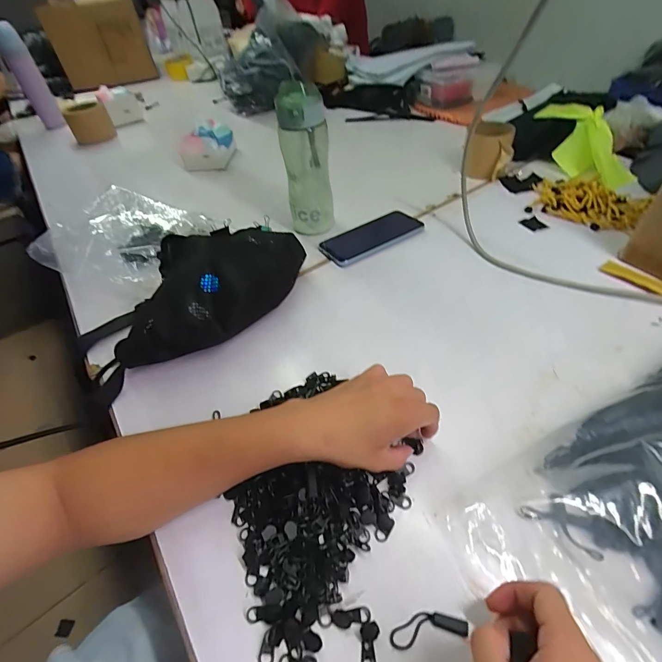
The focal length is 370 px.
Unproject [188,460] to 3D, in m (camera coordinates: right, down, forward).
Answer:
(-0.114, 0.104, 0.295)

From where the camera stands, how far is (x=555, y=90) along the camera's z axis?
93.1 centimetres

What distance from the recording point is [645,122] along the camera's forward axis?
0.695 m

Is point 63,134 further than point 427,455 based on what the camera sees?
Yes

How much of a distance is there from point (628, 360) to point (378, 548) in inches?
13.52

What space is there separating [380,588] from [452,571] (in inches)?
2.26

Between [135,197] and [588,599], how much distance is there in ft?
2.614

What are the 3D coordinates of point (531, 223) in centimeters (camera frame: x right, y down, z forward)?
(32.3, -17.3, 59.1)

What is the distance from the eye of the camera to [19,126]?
3.676 feet

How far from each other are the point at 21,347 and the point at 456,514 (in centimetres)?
186.4

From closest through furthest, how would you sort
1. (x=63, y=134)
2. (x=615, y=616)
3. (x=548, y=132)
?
(x=615, y=616) → (x=548, y=132) → (x=63, y=134)

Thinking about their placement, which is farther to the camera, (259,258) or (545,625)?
(259,258)

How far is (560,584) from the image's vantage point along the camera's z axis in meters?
0.278

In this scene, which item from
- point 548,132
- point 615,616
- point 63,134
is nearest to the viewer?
point 615,616

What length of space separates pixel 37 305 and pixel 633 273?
1.931 m

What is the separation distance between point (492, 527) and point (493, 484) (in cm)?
3.6

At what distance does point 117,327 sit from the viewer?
491 millimetres

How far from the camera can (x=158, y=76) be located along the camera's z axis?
1.429 metres

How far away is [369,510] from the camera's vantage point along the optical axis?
31.5 cm

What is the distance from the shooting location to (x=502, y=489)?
1.056 feet

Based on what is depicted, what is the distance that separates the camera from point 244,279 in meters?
0.418

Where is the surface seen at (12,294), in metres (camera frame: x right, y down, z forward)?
(-1.293, -0.149, 1.491)
